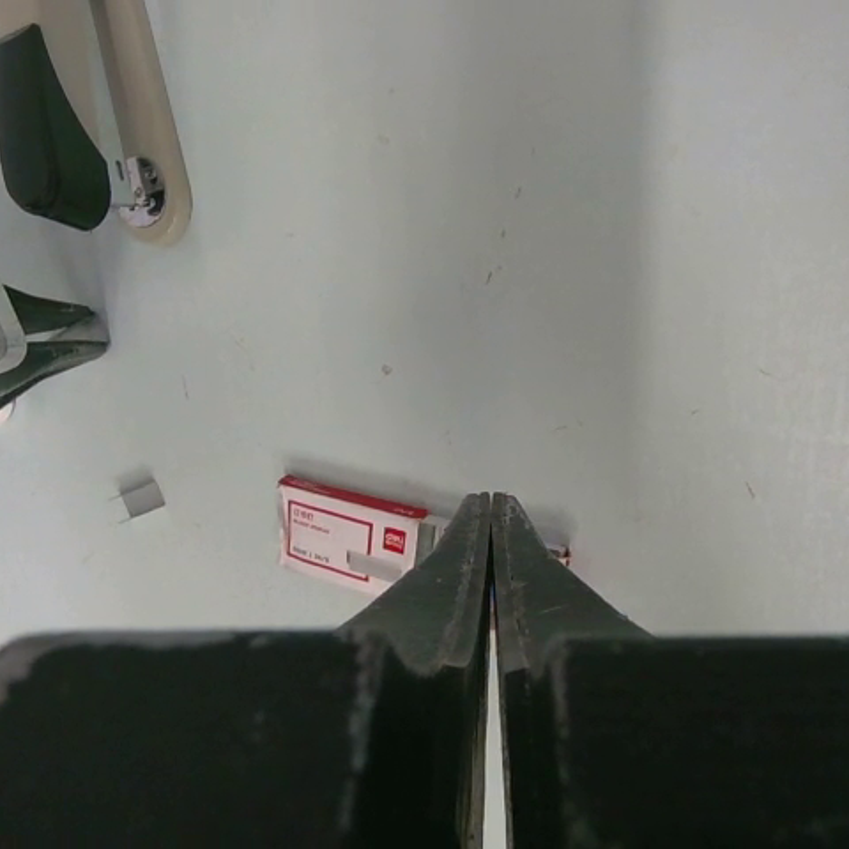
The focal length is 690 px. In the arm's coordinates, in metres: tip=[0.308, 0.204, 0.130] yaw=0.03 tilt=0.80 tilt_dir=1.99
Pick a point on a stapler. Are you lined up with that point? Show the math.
Stapler: pixel (89, 149)
Spot straight below the gripper: (605, 428)
Gap right in the picture: about -0.181 m
Gap up in the picture: about 0.102 m
Picture right, in the arm's axes = (cos(yaw), sin(yaw)) = (cos(0.03), sin(0.03)) = (1.000, 0.030)
Picture up, in the arm's axes = (-sin(yaw), cos(yaw)) = (-0.030, 1.000)
Move = gap right * picture right + gap up * picture up = -0.181 * (1.000, 0.030) + 0.102 * (-0.030, 1.000) = (-0.184, 0.097) m
Target = tip + move = (0.308, 0.204) + (-0.184, 0.097) = (0.124, 0.301) m
Distance to move = sqrt((-0.184)^2 + 0.097^2) = 0.208 m
Lined up (within 0.02 m)? 0.208 >= 0.02, so no
